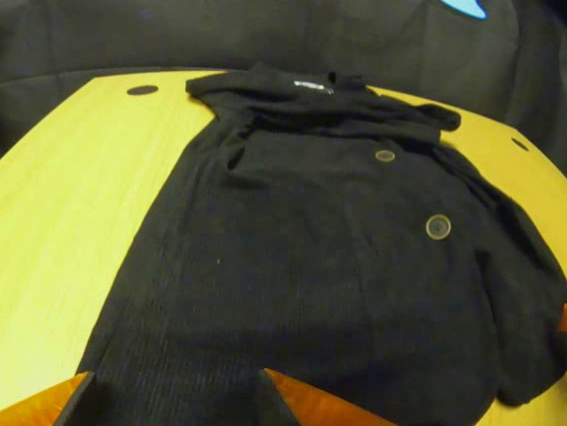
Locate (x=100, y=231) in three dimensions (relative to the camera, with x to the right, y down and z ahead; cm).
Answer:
(-13.1, 1.4, 20.0)

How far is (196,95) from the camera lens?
0.388 metres

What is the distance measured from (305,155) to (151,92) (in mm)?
291

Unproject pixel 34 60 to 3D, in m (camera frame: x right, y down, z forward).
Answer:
(-0.593, -0.500, 0.554)

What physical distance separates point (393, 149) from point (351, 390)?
0.277m

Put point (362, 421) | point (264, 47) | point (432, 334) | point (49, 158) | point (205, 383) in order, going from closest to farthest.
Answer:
1. point (362, 421)
2. point (205, 383)
3. point (432, 334)
4. point (49, 158)
5. point (264, 47)

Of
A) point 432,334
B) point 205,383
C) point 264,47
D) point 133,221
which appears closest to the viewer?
point 205,383

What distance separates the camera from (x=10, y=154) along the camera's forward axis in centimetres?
26.5

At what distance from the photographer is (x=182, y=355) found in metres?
0.145

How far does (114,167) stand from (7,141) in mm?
744

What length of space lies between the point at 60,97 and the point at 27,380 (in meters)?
0.852

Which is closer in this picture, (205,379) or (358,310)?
(205,379)

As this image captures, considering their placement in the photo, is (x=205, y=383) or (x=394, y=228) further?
(x=394, y=228)

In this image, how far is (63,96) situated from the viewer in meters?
0.652

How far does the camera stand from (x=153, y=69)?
685mm

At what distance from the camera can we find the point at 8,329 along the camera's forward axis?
0.123 m

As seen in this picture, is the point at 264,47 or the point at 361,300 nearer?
the point at 361,300

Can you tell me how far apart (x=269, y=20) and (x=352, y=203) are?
2.132 ft

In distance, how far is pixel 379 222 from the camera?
24.4 centimetres

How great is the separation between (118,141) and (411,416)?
14.77 inches

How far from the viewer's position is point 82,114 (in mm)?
357

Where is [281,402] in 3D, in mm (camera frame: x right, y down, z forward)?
(6, 85, 108)

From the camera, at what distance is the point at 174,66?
0.693 meters
